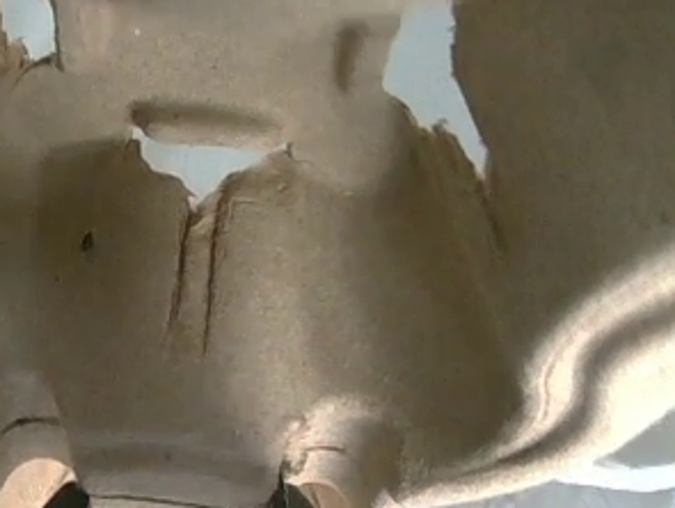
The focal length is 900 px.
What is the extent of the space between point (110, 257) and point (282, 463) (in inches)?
1.61

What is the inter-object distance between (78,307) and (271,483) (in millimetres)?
40

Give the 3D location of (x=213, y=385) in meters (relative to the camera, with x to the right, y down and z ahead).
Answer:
(-0.018, 0.019, 0.131)

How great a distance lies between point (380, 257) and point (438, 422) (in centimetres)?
2.6

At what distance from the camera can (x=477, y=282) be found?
0.426 feet

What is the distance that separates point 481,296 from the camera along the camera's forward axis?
0.424ft

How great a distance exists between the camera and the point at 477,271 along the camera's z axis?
5.11 inches

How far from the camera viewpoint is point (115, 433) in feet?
0.42

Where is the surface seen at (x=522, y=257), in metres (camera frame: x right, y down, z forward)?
(0.024, 0.001, 0.123)

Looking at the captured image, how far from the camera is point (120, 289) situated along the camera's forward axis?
0.435 ft

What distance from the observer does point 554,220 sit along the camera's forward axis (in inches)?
4.62

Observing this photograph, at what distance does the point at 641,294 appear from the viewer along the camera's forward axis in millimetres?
109

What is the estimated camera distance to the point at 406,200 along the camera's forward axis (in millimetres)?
136

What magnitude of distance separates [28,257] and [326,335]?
0.05m

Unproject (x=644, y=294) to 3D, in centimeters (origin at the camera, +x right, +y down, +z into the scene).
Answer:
(3.4, 0.5, 10.9)

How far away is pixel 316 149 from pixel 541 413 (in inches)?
1.91

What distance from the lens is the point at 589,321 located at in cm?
11.4
